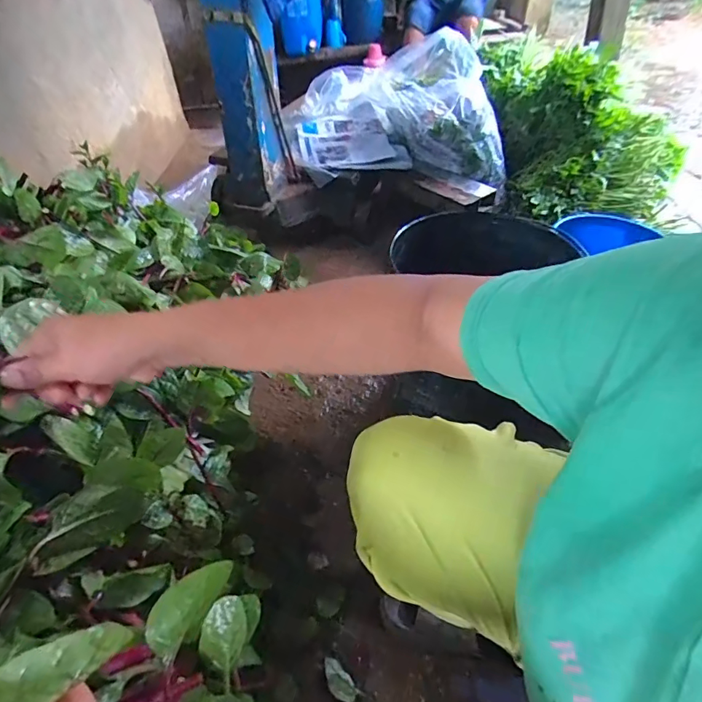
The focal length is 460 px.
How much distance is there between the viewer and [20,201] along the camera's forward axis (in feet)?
2.36

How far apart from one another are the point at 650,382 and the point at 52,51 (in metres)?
1.64

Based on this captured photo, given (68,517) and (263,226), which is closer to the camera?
(68,517)

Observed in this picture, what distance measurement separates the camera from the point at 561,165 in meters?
1.32

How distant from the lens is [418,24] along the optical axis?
7.639 feet

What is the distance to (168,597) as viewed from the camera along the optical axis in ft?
0.92

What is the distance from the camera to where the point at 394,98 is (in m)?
1.25

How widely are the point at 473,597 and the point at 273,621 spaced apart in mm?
385

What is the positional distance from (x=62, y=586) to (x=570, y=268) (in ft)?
1.72

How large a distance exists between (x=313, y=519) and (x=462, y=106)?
1092 millimetres

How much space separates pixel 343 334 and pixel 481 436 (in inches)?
6.14

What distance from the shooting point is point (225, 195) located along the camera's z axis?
134.0 cm

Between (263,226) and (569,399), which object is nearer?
(569,399)

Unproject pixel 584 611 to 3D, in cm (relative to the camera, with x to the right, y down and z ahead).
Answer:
(13.6, 15.2, 27.1)

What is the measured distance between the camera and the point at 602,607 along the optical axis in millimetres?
259

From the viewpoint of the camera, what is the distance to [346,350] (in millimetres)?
394

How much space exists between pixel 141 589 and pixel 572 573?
0.41 meters

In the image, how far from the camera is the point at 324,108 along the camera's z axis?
1.65m

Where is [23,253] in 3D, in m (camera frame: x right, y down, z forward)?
(-0.484, -0.144, 0.675)

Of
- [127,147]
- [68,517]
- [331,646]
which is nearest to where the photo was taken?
[68,517]

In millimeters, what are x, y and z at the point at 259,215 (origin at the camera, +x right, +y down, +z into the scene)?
(-259, -382, 1290)

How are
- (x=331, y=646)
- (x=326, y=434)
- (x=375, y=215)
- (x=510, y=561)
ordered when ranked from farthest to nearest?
(x=375, y=215)
(x=326, y=434)
(x=331, y=646)
(x=510, y=561)

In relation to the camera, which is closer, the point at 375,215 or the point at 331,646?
the point at 331,646
